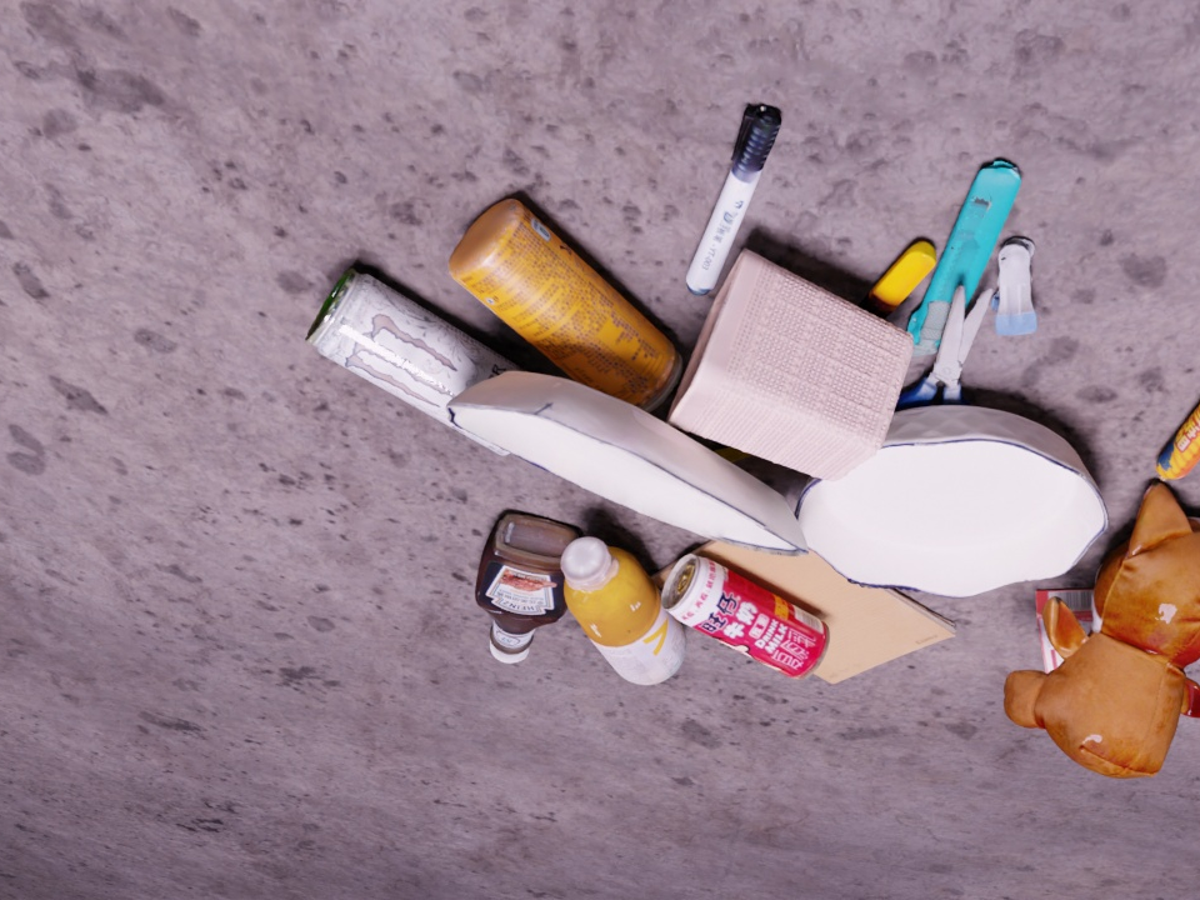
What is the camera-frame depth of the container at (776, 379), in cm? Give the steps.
Opposite edges: (700, 334), (893, 416)
True size across the view: about 12.0 cm
Size in pixels = sqrt((893 - 700)^2 + (416 - 334)^2) = 210 px
Focal length: about 1150 px
Depth = focal length * true size / size in pixels = 1150 * 12.0 / 210 = 65.7 cm
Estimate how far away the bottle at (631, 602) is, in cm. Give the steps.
Opposite edges: (572, 540), (669, 678)
True size across the view: about 13.4 cm
Size in pixels = sqrt((669 - 572)^2 + (678 - 540)^2) = 169 px
Depth = focal length * true size / size in pixels = 1150 * 13.4 / 169 = 91.2 cm
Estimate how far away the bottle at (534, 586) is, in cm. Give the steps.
Opposite edges: (537, 515), (506, 663)
True size across the view: about 12.8 cm
Size in pixels = sqrt((537 - 506)^2 + (663 - 515)^2) = 151 px
Depth = focal length * true size / size in pixels = 1150 * 12.8 / 151 = 97.5 cm
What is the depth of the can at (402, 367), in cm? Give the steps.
Opposite edges: (307, 338), (507, 452)
True size across the view: about 14.8 cm
Size in pixels = sqrt((507 - 307)^2 + (452 - 338)^2) = 230 px
Depth = focal length * true size / size in pixels = 1150 * 14.8 / 230 = 74.0 cm
